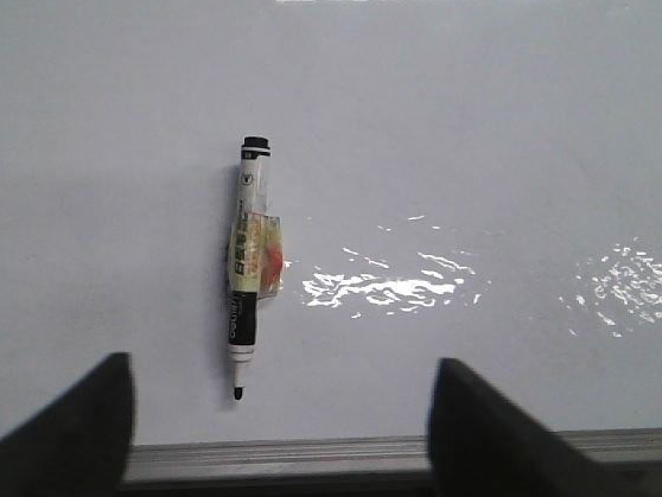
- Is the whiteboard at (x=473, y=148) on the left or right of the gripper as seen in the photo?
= right
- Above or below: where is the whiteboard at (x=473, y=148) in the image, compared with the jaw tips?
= above
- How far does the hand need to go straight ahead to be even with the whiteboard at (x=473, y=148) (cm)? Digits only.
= 23.0
